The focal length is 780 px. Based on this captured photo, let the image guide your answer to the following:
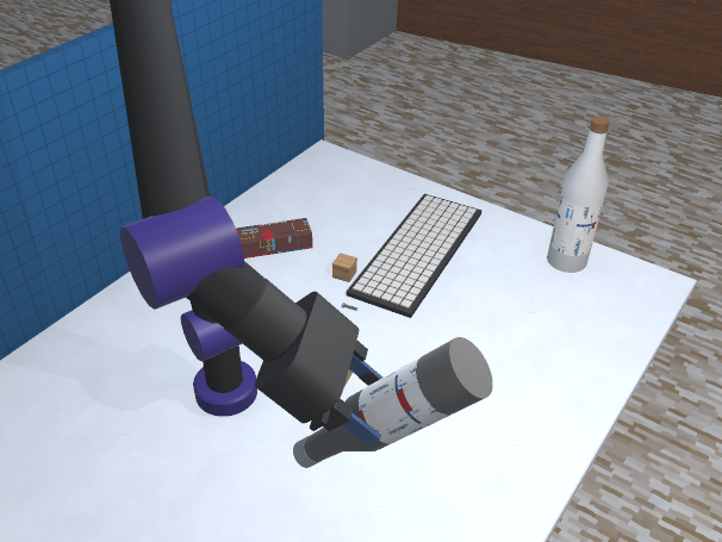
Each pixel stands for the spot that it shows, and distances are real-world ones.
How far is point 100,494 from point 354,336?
0.56 meters

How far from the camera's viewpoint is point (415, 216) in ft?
5.25

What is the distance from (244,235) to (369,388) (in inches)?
31.94

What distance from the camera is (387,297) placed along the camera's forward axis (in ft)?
4.61

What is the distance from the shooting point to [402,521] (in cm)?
107.1

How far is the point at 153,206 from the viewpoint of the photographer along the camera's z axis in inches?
26.38

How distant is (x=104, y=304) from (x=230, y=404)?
0.37 metres

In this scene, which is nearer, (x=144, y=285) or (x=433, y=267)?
(x=144, y=285)

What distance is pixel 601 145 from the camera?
1348 mm

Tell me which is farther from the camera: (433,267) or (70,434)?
(433,267)

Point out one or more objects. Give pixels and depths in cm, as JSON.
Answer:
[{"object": "bottle", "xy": [580, 204], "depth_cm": 139.7}, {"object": "keyboard", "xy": [415, 255], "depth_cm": 150.0}, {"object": "box", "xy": [275, 237], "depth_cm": 150.2}]

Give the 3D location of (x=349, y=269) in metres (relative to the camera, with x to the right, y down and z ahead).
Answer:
(-0.021, -0.002, 1.441)

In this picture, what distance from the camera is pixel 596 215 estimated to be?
1.42 meters

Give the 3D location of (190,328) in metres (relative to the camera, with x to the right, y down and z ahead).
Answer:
(-0.246, 0.082, 1.120)

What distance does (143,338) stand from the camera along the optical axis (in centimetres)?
133.8

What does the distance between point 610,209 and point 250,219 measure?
5.341 ft

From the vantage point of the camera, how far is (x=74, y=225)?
1320 millimetres
